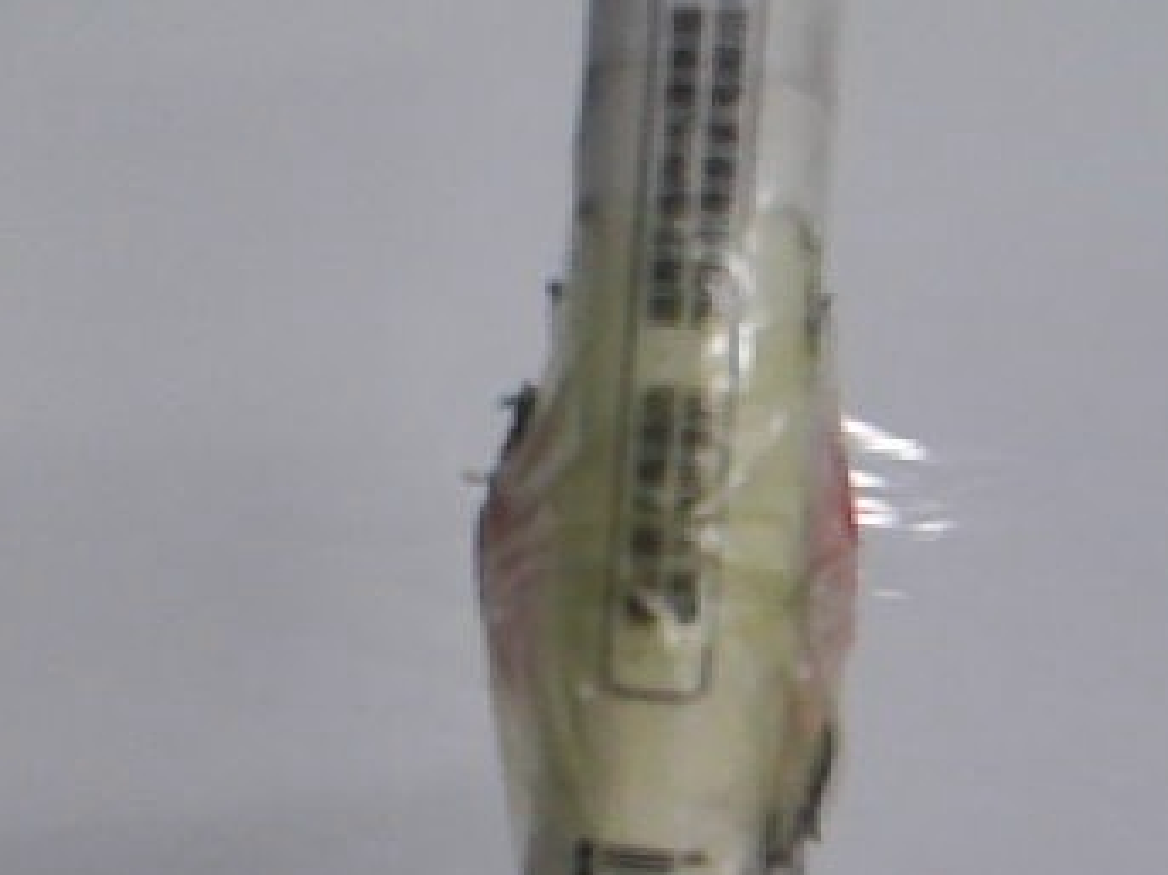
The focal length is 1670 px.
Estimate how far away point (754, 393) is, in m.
0.086
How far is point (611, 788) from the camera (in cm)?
8.8
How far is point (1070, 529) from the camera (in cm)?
25.1
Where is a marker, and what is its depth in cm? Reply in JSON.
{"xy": [669, 519], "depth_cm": 8.6}
